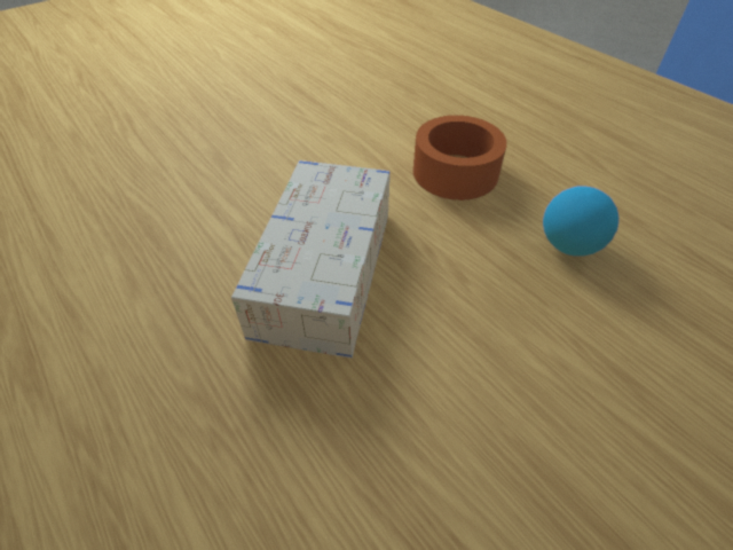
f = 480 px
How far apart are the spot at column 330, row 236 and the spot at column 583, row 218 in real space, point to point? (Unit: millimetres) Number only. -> 236
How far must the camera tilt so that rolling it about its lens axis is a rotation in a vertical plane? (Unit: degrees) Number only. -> 48
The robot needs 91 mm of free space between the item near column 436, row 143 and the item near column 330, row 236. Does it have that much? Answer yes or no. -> No.
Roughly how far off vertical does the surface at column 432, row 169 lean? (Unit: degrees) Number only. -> 0
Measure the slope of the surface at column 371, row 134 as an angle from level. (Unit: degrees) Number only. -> 0
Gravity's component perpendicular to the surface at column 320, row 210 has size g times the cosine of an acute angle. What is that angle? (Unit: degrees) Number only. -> 0
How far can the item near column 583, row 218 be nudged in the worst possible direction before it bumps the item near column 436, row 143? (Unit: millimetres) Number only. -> 78
